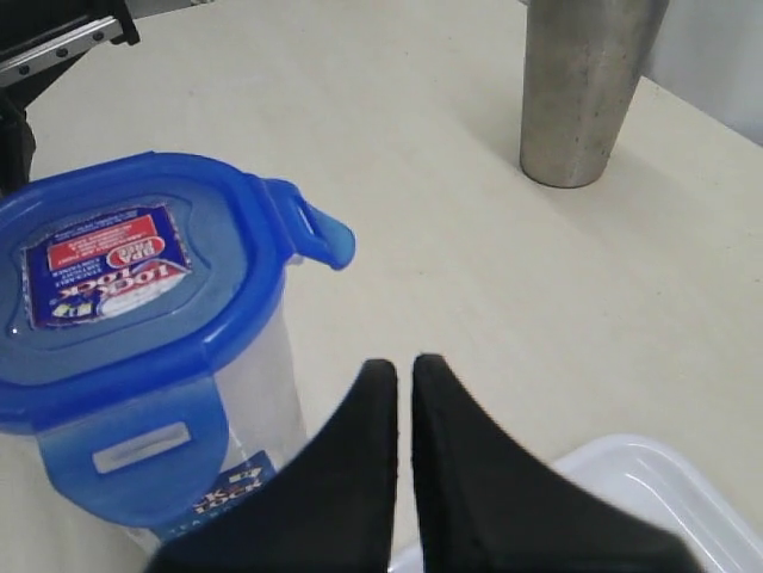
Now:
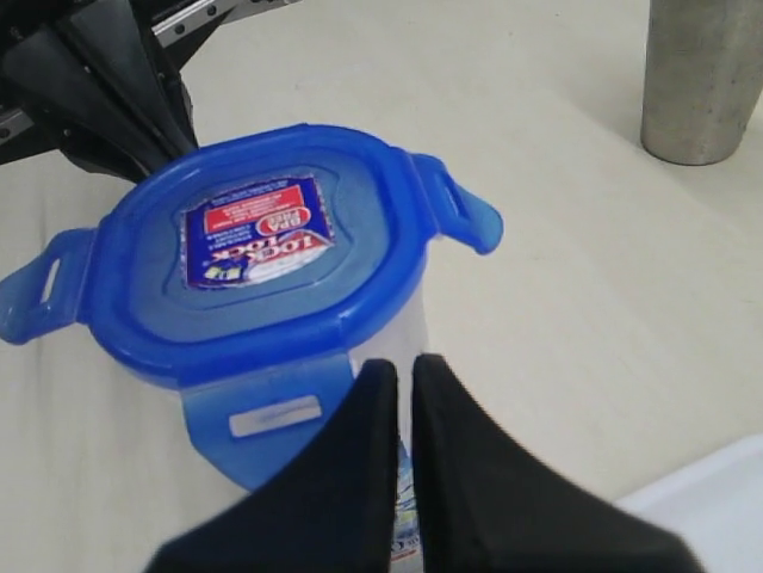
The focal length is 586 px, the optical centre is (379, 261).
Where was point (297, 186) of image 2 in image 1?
[148, 216]
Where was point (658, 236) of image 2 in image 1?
[532, 253]
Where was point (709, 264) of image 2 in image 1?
[575, 279]
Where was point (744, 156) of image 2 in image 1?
[608, 180]
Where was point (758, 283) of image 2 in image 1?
[616, 297]
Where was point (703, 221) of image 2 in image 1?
[571, 239]
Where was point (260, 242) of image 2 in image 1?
[112, 275]
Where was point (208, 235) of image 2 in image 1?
[53, 272]
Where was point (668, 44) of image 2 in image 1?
[539, 76]
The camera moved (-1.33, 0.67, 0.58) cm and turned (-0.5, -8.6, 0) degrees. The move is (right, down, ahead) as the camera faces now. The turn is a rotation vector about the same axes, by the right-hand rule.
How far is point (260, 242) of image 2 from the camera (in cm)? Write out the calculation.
In image 1: (112, 275)
Lens distortion: small
Without the rotation = (112, 275) rotated by (0.5, 8.6, 0) degrees = (212, 269)
Parallax in x = 212 - 260 = -48 px
Pixels from centre = 212 - 379 = -167 px
Depth = (focal length * move right - pixels from centre * move ahead) / parallax = (586 * (-1.33) - (-167) * 0.58) / (-48) = (-779.38 - (-96.86)) / (-48) = -682.52 / (-48) = 14.2 cm
